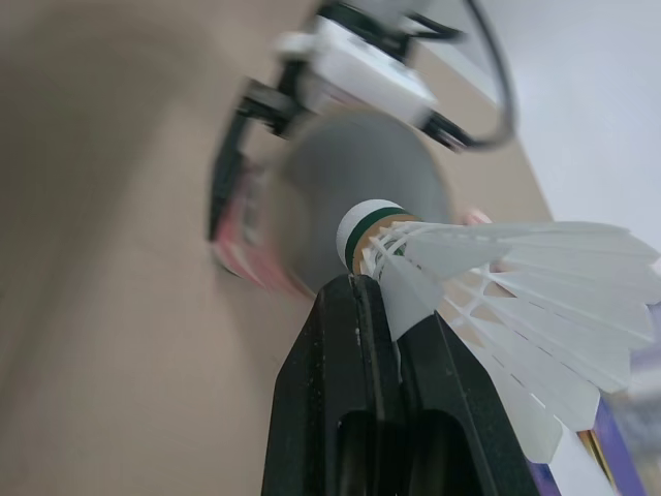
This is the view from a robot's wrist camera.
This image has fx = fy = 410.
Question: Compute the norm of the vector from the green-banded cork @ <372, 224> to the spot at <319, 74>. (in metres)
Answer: ~0.092 metres

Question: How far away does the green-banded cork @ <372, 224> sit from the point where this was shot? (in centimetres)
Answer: ~10.1 centimetres

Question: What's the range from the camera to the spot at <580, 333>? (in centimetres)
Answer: ~10.0 centimetres

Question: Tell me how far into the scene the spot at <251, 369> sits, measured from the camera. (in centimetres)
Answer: ~22.6 centimetres

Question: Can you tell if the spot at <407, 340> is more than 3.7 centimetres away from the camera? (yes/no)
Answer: Yes

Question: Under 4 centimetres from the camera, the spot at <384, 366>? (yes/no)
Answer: No

